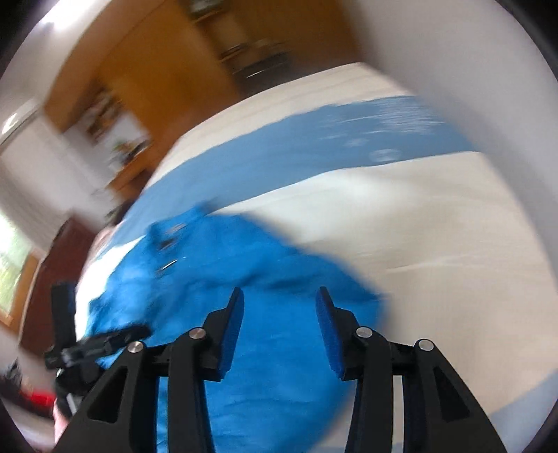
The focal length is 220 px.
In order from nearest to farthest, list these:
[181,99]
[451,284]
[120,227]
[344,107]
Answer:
[451,284] < [344,107] < [120,227] < [181,99]

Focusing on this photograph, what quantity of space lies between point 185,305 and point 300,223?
0.196m

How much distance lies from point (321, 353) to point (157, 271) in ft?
1.058

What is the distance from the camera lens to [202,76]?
145.2cm

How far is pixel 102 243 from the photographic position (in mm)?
1658

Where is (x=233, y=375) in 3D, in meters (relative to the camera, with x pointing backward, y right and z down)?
(-0.182, -0.046, 0.142)

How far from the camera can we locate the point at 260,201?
343 millimetres

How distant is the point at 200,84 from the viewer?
151.1cm

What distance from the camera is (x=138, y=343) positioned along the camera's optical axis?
0.208 ft

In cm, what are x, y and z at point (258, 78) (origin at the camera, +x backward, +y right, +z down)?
(-139.5, -16.3, -127.7)

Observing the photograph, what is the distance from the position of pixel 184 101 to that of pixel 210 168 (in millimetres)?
1730

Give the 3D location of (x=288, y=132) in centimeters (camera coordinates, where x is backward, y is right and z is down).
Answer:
(-45.6, 2.3, -24.1)

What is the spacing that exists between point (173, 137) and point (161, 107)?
37.0 centimetres

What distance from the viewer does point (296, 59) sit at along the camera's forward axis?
156.7 cm

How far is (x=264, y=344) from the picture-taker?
0.630ft

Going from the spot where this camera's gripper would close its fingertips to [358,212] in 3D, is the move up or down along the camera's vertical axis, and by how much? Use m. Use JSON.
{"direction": "up", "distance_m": 0.065}

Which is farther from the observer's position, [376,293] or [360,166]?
[360,166]

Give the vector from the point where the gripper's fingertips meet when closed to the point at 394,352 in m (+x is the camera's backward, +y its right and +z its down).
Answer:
(0.062, 0.045, 0.010)

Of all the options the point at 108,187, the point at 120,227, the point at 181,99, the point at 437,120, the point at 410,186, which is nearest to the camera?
the point at 410,186

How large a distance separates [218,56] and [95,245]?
90.88 inches

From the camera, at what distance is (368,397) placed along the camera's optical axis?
0.148 ft

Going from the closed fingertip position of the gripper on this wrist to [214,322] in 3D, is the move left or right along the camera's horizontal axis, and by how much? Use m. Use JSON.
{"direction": "left", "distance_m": 0.029}

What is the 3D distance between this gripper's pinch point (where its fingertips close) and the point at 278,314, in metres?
0.088

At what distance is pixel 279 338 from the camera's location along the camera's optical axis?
0.625ft

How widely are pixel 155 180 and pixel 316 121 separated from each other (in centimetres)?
64.7

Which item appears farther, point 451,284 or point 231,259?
point 231,259

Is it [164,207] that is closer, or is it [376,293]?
[376,293]
